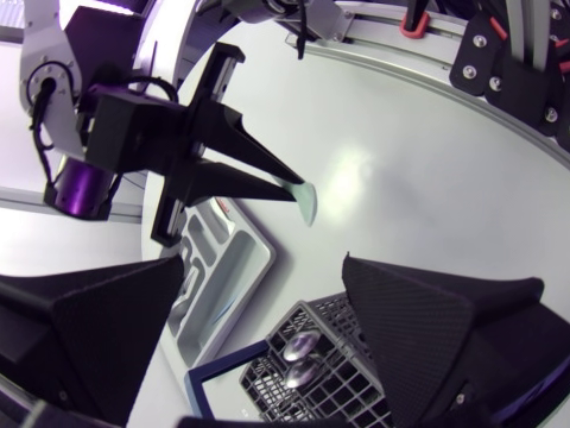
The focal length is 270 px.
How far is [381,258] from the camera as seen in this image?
0.292m

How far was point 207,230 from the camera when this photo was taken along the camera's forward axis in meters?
0.473

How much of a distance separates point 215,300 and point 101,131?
43.4cm

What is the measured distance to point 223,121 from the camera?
0.169 m

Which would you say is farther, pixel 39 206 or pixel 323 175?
pixel 39 206

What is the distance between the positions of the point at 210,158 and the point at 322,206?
316 millimetres

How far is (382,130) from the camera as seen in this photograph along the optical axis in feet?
0.978

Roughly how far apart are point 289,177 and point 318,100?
0.235 metres

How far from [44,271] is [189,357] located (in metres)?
0.677

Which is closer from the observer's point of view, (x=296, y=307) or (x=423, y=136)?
(x=296, y=307)

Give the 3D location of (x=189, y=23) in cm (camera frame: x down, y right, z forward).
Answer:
(-77.9, -37.9, 84.9)

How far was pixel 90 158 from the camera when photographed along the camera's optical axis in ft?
0.399

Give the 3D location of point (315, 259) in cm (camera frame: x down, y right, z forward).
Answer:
(6.1, 4.1, 35.7)

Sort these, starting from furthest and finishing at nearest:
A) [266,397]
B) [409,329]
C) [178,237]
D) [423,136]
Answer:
[423,136] > [266,397] > [178,237] > [409,329]

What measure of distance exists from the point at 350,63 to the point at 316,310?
0.316 meters

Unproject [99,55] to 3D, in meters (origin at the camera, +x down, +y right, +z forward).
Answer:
(-0.756, -0.887, 0.898)

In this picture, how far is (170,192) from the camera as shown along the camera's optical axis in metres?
0.179

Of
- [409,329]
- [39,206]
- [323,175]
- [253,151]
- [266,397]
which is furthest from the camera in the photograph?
[39,206]

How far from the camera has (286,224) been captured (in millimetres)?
398

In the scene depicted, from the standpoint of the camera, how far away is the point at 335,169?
1.130ft

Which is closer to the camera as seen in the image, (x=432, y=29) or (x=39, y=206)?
(x=432, y=29)

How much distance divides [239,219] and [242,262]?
0.271 ft

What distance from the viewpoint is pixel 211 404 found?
51.4 centimetres
